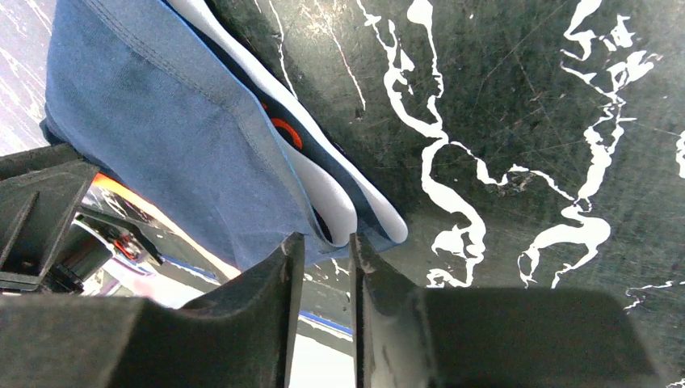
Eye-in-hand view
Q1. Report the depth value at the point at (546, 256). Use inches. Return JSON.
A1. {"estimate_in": 5.4}

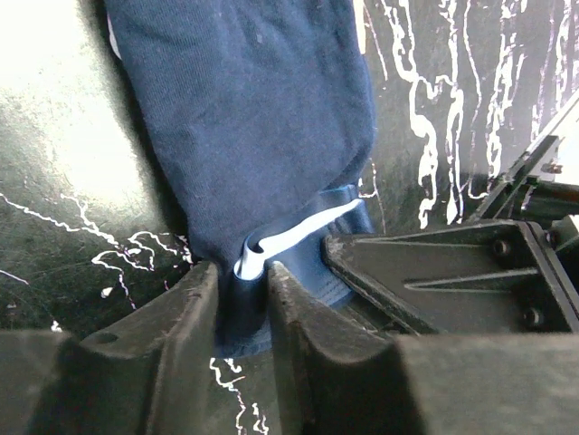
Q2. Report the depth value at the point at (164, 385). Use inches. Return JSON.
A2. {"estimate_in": 2.4}

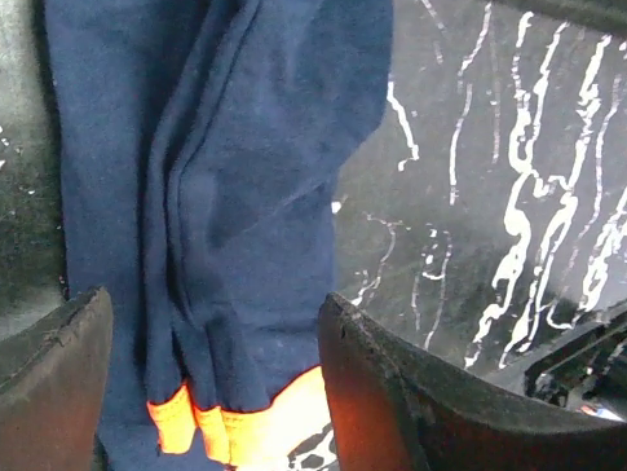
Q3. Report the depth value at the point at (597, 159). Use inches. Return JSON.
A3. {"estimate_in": 13.3}

